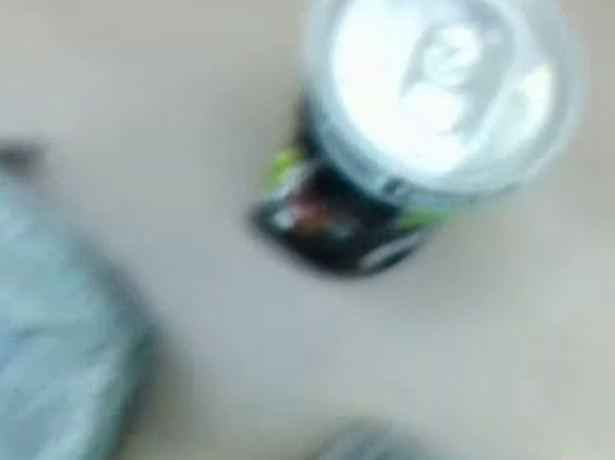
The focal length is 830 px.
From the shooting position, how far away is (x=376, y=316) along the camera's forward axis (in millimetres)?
279

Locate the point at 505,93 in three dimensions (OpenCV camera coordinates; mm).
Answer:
(39, -27, 160)

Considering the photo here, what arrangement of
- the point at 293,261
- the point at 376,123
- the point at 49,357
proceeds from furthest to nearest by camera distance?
1. the point at 293,261
2. the point at 49,357
3. the point at 376,123

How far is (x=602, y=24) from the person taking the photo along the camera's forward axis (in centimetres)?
30.6

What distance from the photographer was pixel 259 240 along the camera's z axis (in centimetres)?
27.8

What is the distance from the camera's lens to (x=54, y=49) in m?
0.280

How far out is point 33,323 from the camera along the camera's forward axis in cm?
24.8

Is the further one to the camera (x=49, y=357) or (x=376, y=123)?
(x=49, y=357)

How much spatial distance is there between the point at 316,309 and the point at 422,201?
117 millimetres

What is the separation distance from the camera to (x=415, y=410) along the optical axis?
0.903 ft

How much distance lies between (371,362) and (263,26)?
0.400ft

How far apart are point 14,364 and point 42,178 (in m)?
0.064

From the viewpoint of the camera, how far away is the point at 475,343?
0.921ft

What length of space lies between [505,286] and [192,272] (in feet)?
0.352

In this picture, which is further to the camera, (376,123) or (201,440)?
(201,440)

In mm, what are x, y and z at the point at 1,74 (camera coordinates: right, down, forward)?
(-106, -56, 277)

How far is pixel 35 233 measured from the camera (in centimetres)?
17.0

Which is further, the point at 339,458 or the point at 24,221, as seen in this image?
the point at 339,458

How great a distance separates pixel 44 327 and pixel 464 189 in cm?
14.6

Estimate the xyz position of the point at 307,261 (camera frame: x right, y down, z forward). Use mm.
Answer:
(0, 10, 277)

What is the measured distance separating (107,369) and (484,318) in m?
0.152

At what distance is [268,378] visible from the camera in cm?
27.2

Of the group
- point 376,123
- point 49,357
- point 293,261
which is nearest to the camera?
point 376,123
